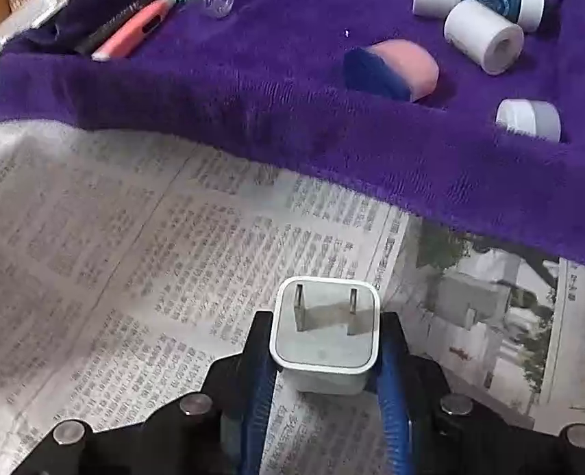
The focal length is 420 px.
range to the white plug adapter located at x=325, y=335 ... 105 mm.
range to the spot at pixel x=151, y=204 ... 172 mm.
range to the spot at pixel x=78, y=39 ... 240 mm.
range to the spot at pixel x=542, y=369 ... 115 mm.
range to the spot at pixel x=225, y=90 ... 154 mm.
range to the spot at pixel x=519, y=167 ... 120 mm.
